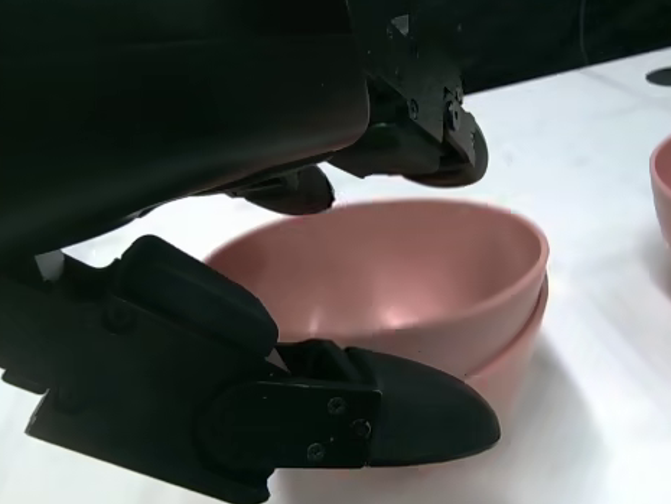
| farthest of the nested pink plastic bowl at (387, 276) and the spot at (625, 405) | The nested pink plastic bowl at (387, 276). |
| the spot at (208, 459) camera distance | 9.2 centimetres. |
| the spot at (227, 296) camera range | 9.7 centimetres. |
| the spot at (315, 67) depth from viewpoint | 8.0 centimetres. |
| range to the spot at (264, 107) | 7.5 centimetres. |
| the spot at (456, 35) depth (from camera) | 87.9 centimetres. |
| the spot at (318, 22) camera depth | 8.1 centimetres. |
